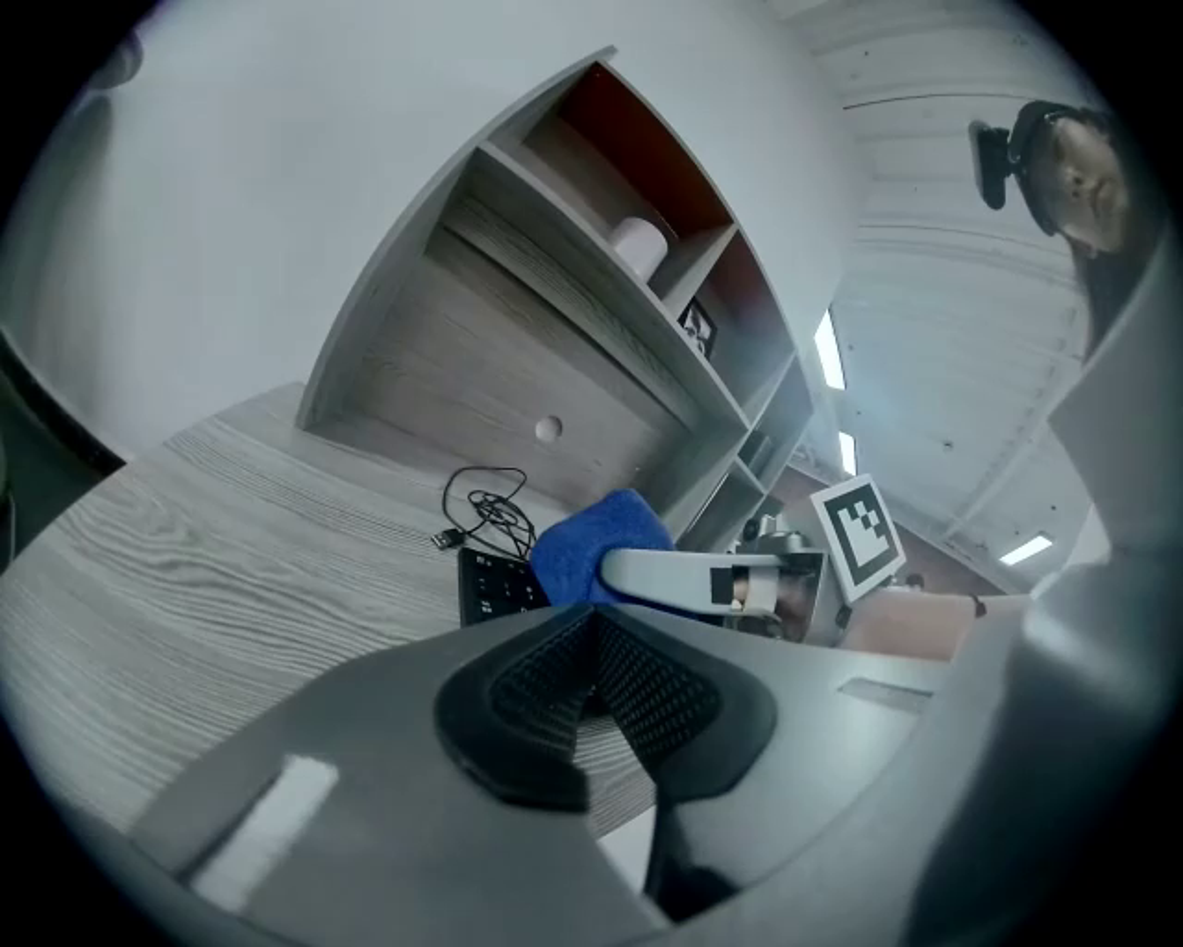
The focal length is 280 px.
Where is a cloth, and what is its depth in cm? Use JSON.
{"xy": [568, 553], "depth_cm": 16.9}
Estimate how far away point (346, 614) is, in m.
0.113
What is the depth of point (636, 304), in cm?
34.4
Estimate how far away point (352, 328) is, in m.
0.208
